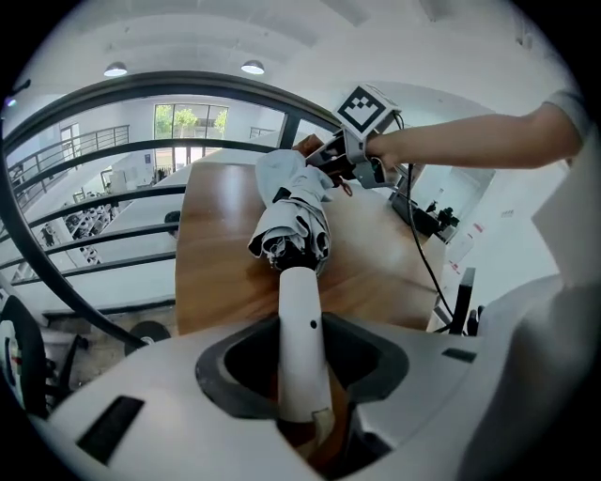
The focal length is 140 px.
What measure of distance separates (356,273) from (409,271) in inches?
5.87

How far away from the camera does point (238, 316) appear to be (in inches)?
4.06

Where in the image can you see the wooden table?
(217, 273)

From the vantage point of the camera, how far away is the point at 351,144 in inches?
7.14

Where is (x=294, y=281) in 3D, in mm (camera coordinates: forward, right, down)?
(107, -5, 30)

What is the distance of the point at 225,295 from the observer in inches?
4.41

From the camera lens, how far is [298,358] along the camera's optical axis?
76mm

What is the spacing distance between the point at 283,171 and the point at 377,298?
20.4cm

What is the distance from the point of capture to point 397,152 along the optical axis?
0.179 metres

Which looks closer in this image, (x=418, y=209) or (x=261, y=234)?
(x=261, y=234)

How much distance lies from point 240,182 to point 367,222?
0.328 m

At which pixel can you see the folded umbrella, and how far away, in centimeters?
(293, 221), 12.0 centimeters

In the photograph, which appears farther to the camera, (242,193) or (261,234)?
(242,193)

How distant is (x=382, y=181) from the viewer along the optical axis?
210 mm

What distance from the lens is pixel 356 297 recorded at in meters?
0.158

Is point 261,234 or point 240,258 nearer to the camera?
point 261,234

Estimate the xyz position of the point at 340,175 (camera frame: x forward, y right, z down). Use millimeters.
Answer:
(260, 79, -135)

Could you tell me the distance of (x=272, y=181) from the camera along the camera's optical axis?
166 millimetres

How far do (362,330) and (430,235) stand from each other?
711 mm
